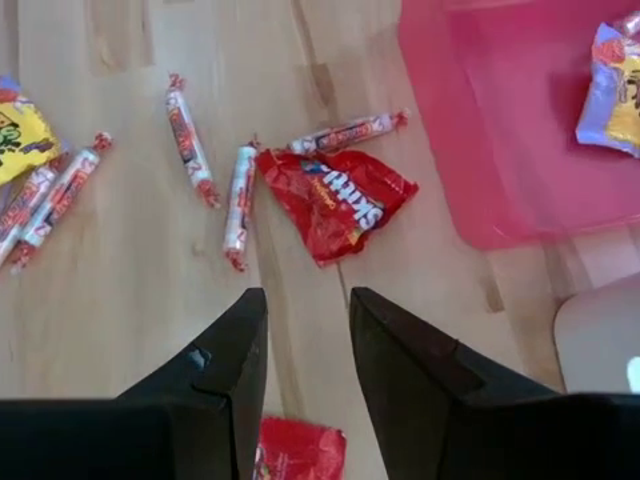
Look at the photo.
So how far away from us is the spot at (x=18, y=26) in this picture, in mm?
268mm
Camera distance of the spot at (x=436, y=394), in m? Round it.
0.07m
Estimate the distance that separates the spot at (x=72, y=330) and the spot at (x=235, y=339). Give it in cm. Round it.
19cm
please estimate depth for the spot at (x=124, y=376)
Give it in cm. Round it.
22cm
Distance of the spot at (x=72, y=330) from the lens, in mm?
222mm
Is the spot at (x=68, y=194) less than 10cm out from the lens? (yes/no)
No
